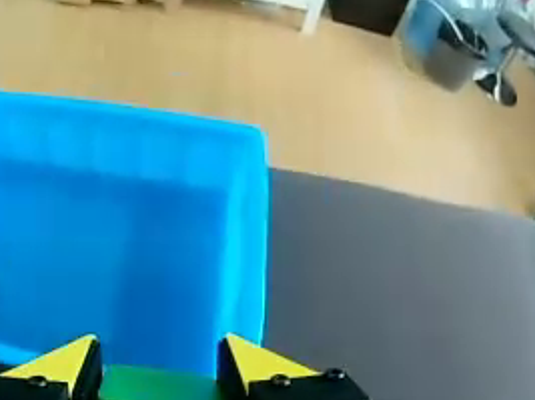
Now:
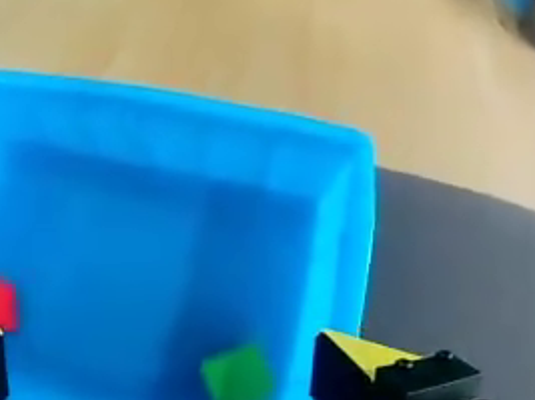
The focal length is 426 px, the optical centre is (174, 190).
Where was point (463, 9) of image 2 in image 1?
[370, 56]
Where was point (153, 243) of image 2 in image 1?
[96, 231]
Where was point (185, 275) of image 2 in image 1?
[124, 254]
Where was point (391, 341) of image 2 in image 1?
[300, 300]
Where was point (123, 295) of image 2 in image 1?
[74, 273]
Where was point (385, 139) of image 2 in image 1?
hidden
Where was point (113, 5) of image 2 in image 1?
[38, 61]
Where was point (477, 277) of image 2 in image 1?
[370, 249]
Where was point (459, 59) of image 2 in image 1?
[366, 102]
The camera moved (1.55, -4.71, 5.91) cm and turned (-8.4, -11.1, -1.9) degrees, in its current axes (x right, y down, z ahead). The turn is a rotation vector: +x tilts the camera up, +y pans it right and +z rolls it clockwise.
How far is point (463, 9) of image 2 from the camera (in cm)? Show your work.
Same point in image 1: (370, 56)
Lens distortion: too large to triangulate
Depth ≈ 124.8 cm
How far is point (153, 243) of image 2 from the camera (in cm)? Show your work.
Same point in image 1: (96, 231)
Lens distortion: small
Without the rotation = (96, 231) rotated by (8.4, 11.1, 1.9) degrees = (179, 167)
Parallax in y = 167 - 243 = -76 px
Pixels from centre = 167 - 190 = -23 px
Depth = (focal length · move down - pixels from centre · move ahead) / parallax = (426 · (-4.71) - (-23) · 5.91) / (-76) = (-2006.46 - (-135.93)) / (-76) = -1870.53 / (-76) = 24.6 cm
